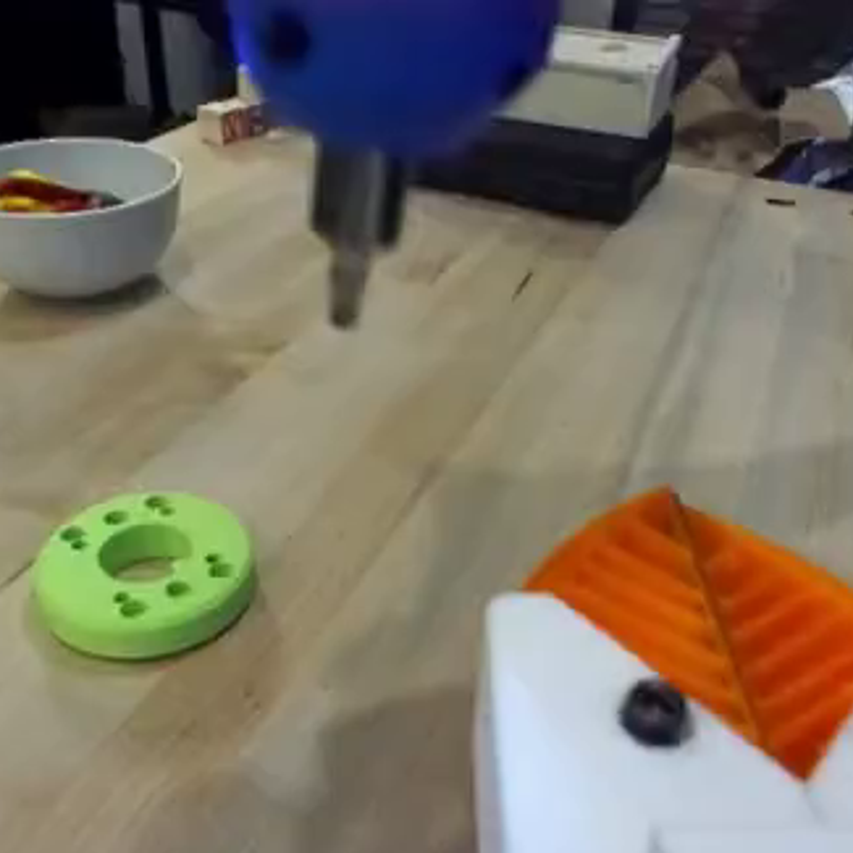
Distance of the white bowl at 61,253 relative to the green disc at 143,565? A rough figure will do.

Best guess: 26 cm.

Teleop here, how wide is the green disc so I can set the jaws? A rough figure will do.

9 cm wide.

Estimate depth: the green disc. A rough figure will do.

It's roughly 42 cm from the lens.

